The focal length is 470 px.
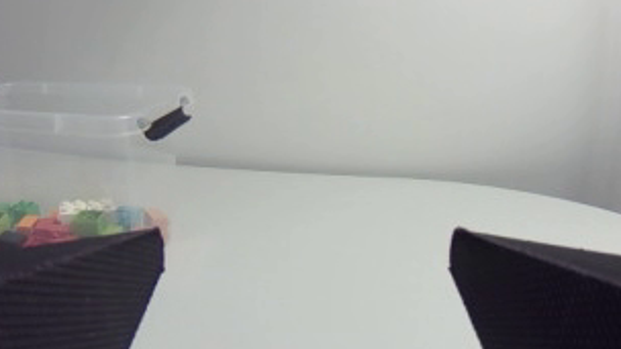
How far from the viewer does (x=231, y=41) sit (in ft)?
2.49

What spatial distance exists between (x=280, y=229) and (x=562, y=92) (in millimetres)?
572

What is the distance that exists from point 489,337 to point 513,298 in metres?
0.01

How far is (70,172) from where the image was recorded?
37.6cm

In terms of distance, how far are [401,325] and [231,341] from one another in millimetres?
149

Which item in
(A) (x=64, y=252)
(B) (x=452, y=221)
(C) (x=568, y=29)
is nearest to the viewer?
(A) (x=64, y=252)

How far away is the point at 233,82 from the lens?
2.566 ft

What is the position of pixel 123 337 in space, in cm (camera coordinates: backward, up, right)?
(-8.3, -3.3, -3.7)

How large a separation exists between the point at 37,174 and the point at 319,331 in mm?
292

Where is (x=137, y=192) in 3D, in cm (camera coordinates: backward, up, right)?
(-40.1, -1.9, -15.6)

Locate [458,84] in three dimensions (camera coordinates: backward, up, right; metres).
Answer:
(-0.766, 0.152, 0.257)

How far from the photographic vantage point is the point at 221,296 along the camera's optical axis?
1.425 feet

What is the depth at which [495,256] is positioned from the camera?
85mm

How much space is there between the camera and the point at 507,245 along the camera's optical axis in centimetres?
8.2

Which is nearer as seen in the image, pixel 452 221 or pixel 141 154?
pixel 141 154

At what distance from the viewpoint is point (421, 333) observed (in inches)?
15.24

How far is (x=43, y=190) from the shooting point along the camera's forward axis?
1.269 feet

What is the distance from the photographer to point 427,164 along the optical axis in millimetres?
816

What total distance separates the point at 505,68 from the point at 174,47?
0.58m

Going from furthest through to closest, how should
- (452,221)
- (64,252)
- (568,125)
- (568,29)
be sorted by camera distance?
1. (568,125)
2. (568,29)
3. (452,221)
4. (64,252)

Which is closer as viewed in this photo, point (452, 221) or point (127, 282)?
point (127, 282)

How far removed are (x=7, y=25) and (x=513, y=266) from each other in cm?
99.5

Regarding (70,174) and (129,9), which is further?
(129,9)
